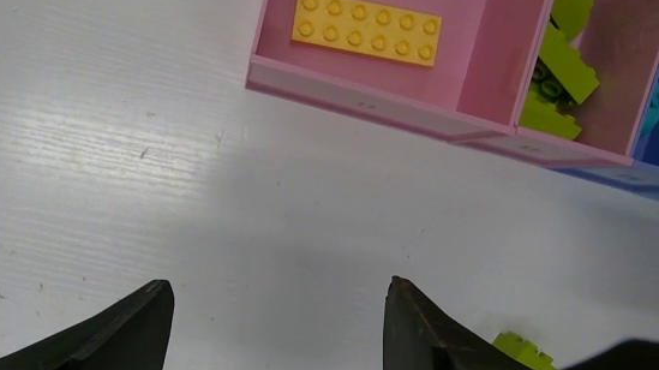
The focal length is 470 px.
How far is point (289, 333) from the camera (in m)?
0.334
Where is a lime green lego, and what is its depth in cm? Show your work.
Location: (564, 61)
Endpoints: (553, 73), (577, 52)
Size in the image = √((577 - 553)² + (73 - 52)²) = 32 px
True size ≈ 2.0 cm
Distance = focal length · true size / size in the image = 470 · 2.0 / 32 = 29.4 cm
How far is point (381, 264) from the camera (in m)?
0.334
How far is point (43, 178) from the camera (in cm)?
30.3
